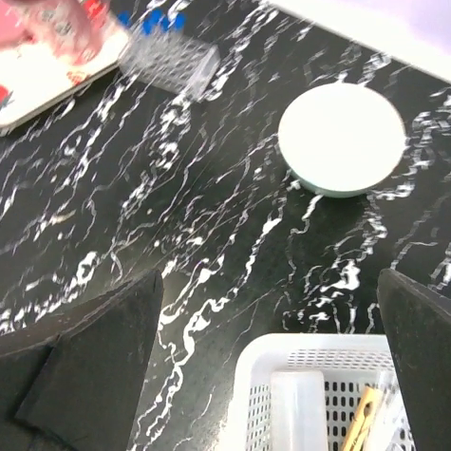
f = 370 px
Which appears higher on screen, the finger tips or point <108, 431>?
The finger tips
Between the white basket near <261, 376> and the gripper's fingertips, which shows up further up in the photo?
The gripper's fingertips
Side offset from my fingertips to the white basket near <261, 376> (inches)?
0.4 in left
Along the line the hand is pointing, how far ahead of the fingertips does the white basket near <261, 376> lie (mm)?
Approx. 45 mm
